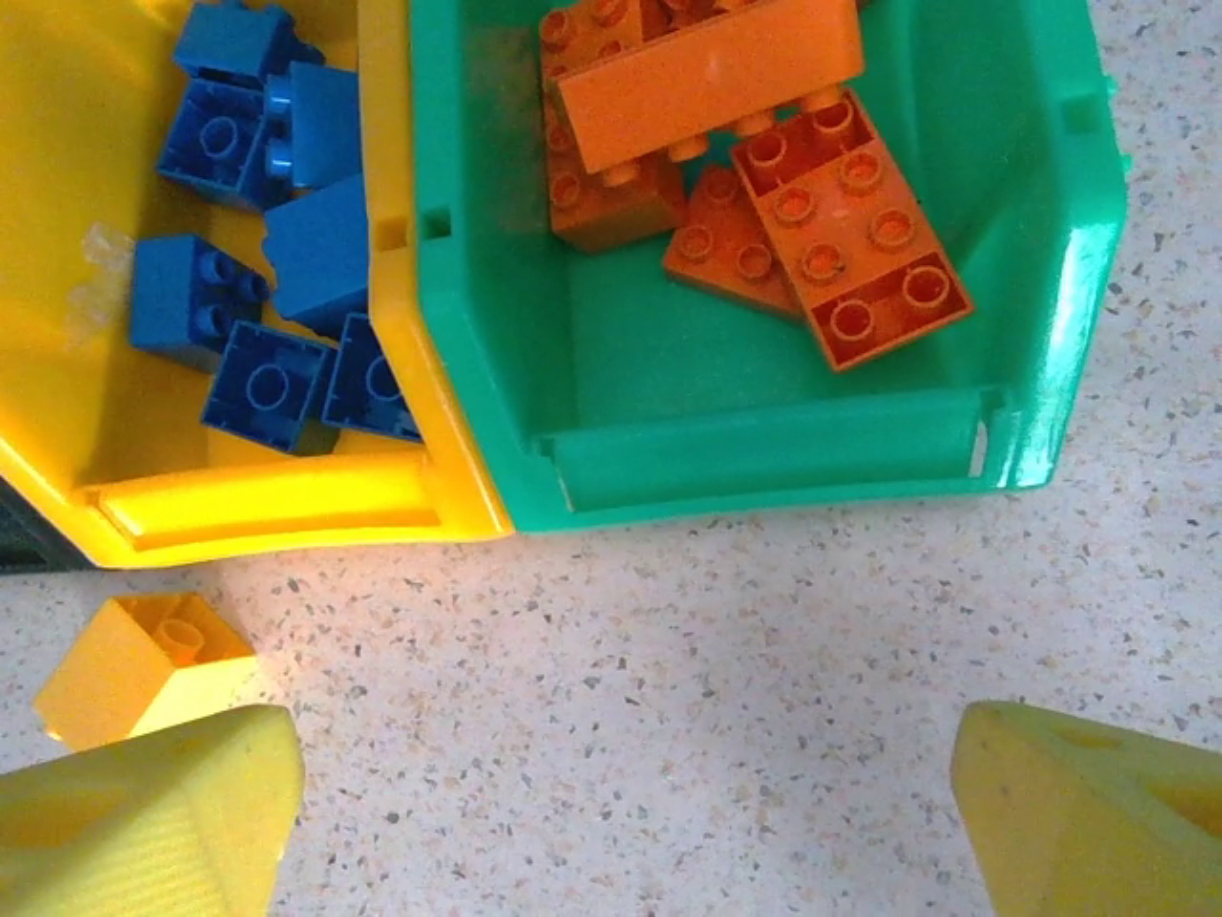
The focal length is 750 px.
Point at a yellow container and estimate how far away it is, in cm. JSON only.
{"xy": [107, 447], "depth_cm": 19.9}
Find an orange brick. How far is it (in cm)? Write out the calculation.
Location: (875, 285)
Endpoints: (782, 265), (913, 199)
Apparent span = √((913 - 782)² + (265 - 199)²) = 147 px
True span ≈ 3.1 cm
Distance from the camera = focal length · true span / apparent span = 750 · 3.1 / 147 = 15.8 cm
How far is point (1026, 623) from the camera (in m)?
0.18
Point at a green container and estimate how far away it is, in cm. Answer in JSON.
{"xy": [625, 396], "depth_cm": 20.6}
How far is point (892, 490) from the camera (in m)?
0.16
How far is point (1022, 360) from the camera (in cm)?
13.9
